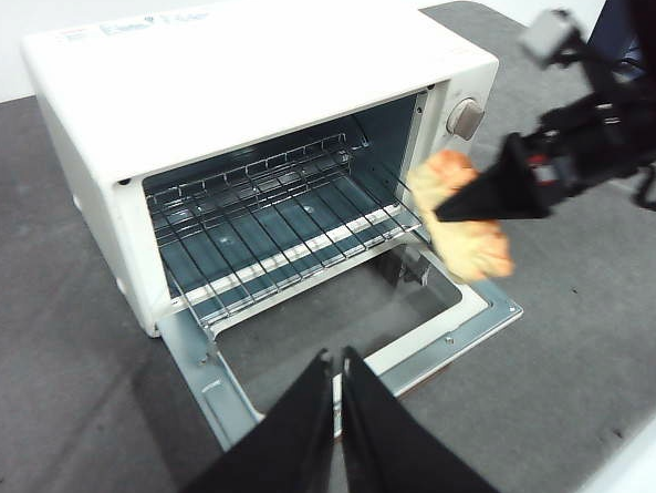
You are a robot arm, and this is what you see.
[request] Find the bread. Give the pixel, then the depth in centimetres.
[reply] (470,247), 39.2 cm
